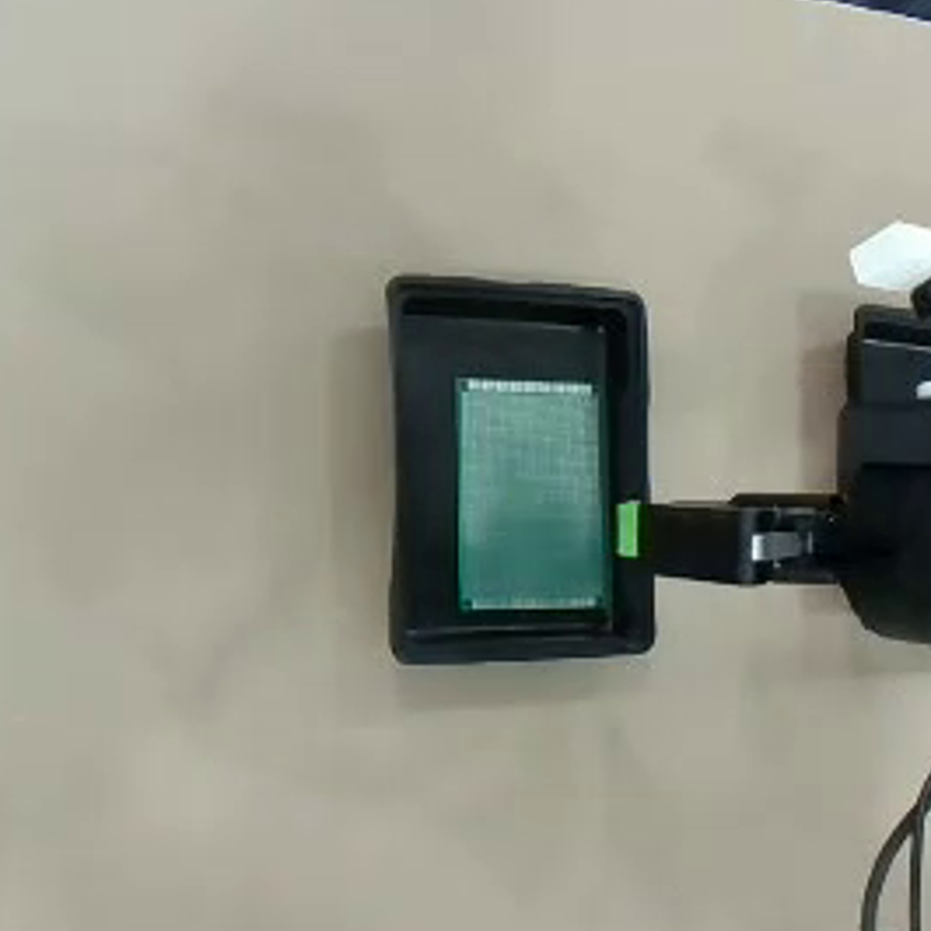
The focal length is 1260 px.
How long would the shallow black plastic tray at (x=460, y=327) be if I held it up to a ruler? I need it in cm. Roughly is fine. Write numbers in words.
nineteen centimetres
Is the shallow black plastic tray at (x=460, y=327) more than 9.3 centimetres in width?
yes
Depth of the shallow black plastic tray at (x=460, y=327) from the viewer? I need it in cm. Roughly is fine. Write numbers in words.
sixty-four centimetres
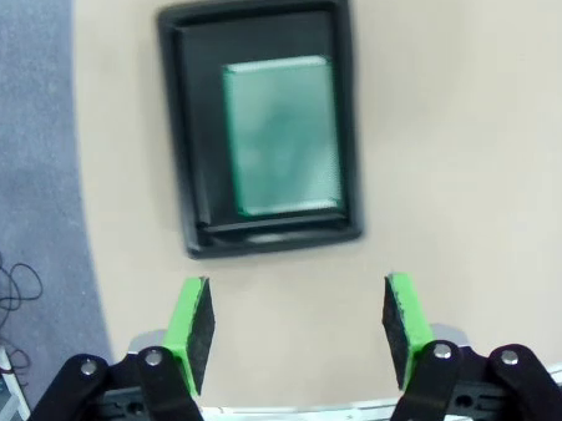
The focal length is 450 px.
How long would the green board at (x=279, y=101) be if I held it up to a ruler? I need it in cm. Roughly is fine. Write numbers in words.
twelve centimetres
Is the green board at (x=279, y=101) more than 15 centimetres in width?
no
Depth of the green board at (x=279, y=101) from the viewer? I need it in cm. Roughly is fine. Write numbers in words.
thirty-four centimetres
